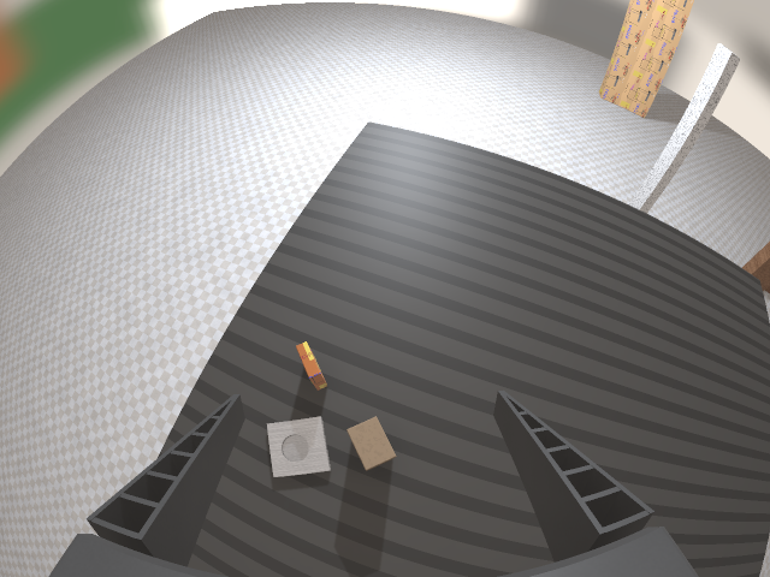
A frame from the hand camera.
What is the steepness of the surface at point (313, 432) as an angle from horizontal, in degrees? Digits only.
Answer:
0
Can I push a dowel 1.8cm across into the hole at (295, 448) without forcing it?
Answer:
Yes
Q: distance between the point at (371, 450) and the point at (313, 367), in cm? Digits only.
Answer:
12.2
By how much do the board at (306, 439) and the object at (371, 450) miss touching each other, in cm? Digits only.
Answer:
3.4
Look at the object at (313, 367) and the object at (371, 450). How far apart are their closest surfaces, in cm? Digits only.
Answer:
7.7
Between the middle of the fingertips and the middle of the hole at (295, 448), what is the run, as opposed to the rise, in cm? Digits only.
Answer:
10.1
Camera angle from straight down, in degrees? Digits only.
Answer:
30
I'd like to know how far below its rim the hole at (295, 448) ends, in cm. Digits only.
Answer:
0.7
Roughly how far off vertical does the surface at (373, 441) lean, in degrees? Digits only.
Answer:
90
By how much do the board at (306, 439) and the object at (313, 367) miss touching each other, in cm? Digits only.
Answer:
3.8
